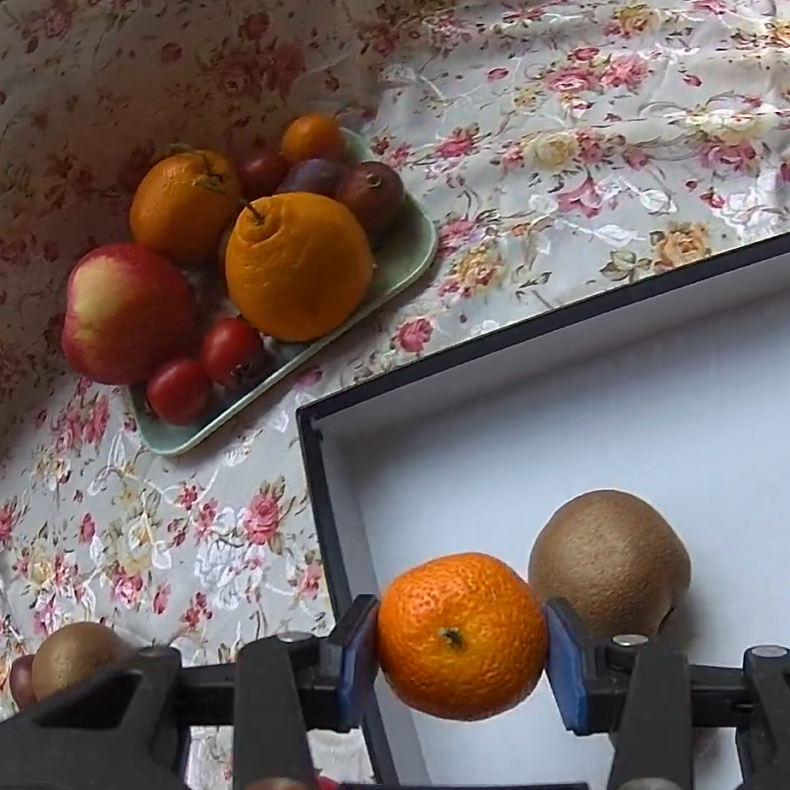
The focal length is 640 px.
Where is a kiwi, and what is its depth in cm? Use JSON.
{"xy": [609, 564], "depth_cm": 18.8}
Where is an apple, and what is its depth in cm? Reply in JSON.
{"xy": [127, 312], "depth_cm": 26.2}
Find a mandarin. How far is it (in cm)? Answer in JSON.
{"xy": [461, 635], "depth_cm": 11.4}
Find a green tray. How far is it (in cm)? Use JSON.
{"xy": [403, 272], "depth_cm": 29.2}
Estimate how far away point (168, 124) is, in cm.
29.8
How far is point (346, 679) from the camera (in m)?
0.10
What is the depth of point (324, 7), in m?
0.30
